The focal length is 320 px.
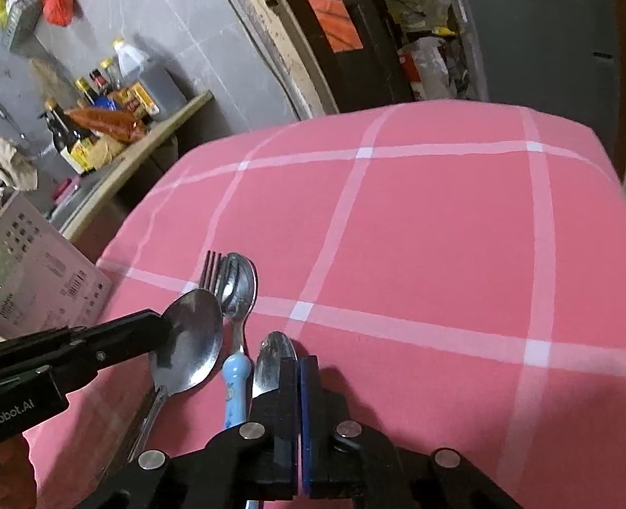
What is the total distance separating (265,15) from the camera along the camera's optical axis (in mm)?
480

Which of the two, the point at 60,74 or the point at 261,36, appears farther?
the point at 60,74

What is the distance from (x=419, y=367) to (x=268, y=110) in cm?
67.4

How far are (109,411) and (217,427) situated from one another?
0.100 meters

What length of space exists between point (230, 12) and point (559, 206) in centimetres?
63.6

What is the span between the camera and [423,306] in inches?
4.72

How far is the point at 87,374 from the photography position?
0.105m

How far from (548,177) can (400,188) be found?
7.7 centimetres

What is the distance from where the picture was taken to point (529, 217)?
115 millimetres

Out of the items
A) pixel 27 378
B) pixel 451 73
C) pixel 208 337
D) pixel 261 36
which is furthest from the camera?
pixel 451 73

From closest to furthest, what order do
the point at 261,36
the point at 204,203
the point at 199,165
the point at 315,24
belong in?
the point at 204,203
the point at 199,165
the point at 261,36
the point at 315,24

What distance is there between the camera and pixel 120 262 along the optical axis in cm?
27.9

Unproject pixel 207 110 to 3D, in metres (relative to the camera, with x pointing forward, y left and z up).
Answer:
(0.710, 0.252, 0.363)

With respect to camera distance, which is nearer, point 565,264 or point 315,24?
point 565,264

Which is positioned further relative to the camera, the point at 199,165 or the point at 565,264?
the point at 199,165

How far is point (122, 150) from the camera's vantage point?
2.158 ft

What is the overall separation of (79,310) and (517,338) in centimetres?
30.6

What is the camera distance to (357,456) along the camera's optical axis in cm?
6.7

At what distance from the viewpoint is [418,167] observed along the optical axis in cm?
16.1

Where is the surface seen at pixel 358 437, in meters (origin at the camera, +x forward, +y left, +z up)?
(0.072, -0.013, -0.046)

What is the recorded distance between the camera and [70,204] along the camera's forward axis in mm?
703

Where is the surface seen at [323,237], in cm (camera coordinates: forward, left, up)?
(16.5, -0.5, 0.9)

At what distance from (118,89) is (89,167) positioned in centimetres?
23.1
